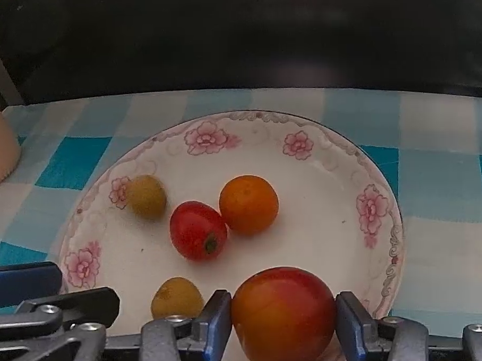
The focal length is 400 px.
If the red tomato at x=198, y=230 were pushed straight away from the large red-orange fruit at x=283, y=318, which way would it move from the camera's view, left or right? left
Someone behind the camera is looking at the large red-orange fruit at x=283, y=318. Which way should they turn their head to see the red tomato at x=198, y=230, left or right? left
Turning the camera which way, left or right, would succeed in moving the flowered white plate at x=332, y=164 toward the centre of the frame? right
